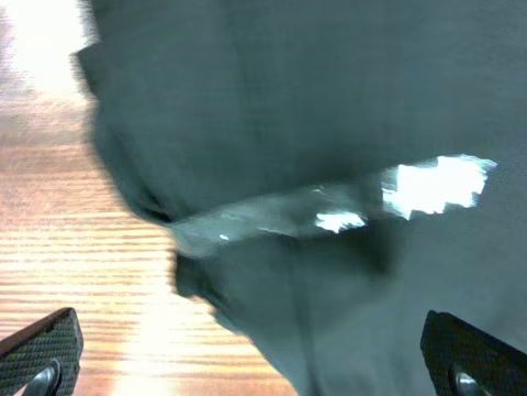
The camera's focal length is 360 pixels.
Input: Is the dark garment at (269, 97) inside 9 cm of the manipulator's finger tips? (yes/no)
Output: Yes
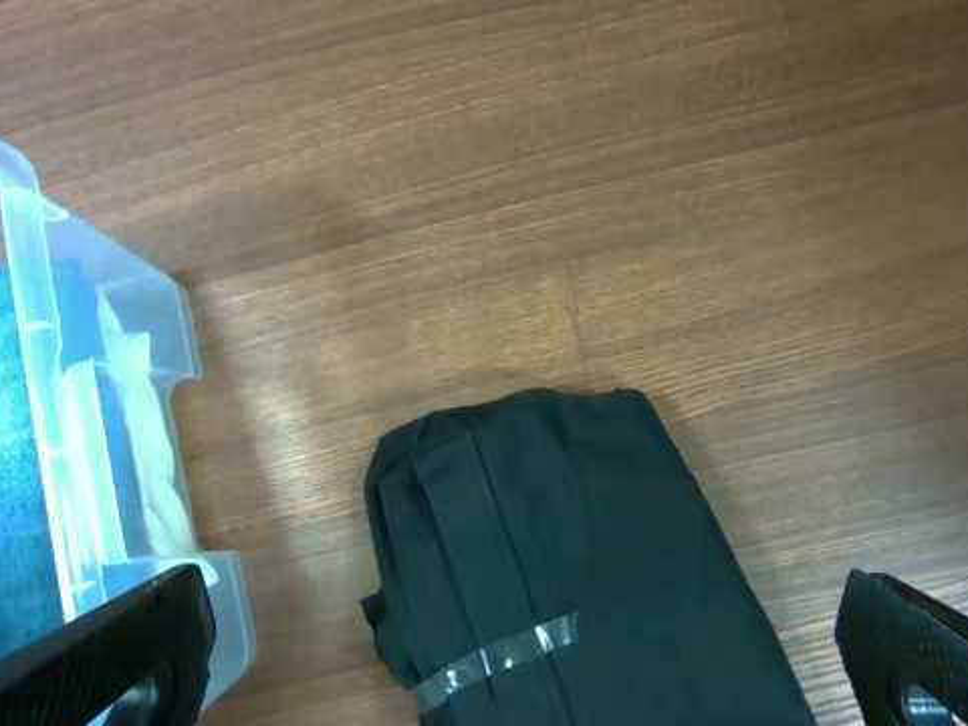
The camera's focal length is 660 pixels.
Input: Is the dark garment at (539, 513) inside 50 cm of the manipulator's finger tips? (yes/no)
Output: Yes
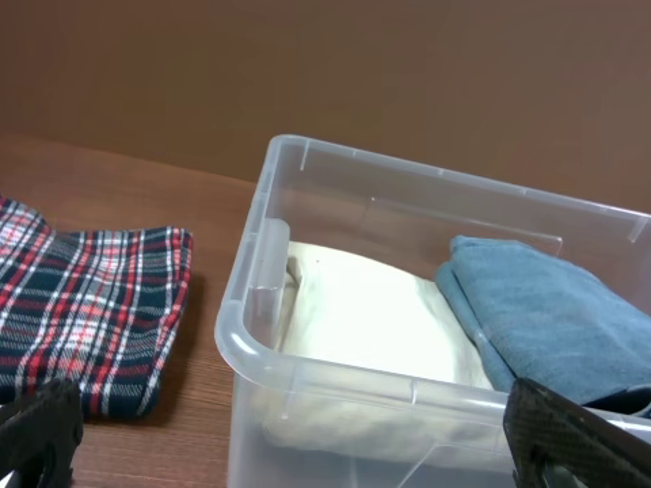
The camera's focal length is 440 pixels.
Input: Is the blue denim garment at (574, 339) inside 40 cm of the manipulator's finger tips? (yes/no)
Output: Yes
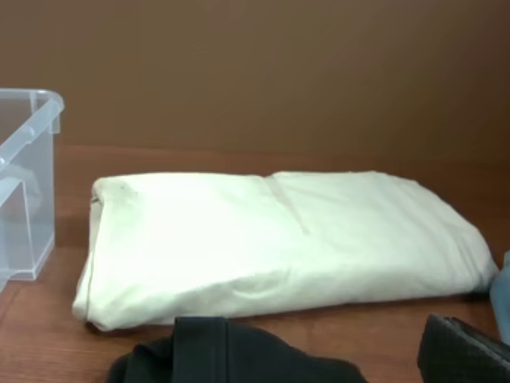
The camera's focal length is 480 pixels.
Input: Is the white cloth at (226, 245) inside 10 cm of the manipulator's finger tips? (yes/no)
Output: No
